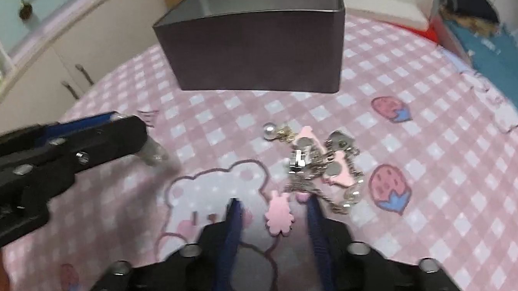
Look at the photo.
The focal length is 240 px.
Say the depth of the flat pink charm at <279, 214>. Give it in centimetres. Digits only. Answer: 12.9
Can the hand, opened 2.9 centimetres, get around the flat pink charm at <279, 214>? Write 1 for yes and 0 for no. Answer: 1
